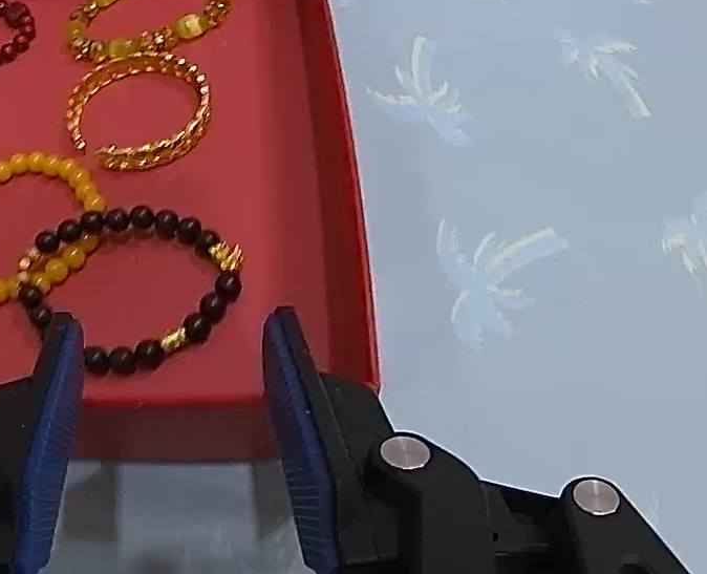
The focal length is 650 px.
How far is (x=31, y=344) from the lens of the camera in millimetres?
183

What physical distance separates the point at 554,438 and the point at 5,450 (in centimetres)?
14.9

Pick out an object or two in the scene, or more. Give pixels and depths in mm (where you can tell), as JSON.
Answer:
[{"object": "table", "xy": [641, 203], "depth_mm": 221}, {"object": "red tray", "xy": [337, 119]}]

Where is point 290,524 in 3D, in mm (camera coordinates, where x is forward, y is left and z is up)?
(166, 14, -64)

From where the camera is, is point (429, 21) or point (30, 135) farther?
point (429, 21)

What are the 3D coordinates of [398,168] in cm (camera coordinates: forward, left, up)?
(22.5, -1.6, 4.0)

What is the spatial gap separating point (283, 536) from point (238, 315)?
67 mm

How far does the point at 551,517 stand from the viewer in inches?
3.23

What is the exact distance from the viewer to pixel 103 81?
240 mm

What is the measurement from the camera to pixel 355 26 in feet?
0.866

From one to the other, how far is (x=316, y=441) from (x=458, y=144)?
16.6cm

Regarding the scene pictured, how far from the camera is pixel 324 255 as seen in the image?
204 millimetres

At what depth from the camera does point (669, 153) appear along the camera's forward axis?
9.19 inches

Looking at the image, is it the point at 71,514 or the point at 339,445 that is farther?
the point at 71,514

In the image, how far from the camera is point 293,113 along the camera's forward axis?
0.769 feet

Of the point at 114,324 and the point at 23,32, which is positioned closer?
the point at 114,324

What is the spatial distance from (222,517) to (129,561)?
0.091 ft

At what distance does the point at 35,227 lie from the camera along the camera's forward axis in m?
0.205
